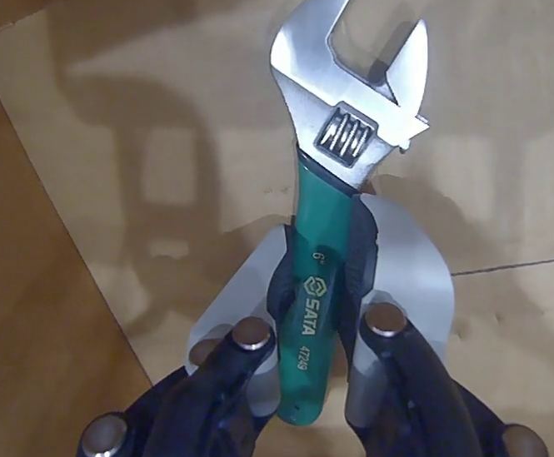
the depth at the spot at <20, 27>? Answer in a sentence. From the viewpoint of this photo, the spot at <20, 27> is 12.7 centimeters away.
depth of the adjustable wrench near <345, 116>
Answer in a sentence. Looking through the camera, the adjustable wrench near <345, 116> is about 11.0 centimeters away.
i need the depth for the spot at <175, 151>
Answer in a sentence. Along the camera's viewing axis, the spot at <175, 151> is 13.2 centimeters out.
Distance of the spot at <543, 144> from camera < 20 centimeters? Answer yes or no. Yes.
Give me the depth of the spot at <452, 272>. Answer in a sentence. The depth at the spot at <452, 272> is 12.4 centimeters.
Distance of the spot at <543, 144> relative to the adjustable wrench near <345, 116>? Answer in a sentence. The adjustable wrench near <345, 116> and the spot at <543, 144> sit about 5.6 centimeters from each other.
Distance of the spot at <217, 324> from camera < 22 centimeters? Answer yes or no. Yes.
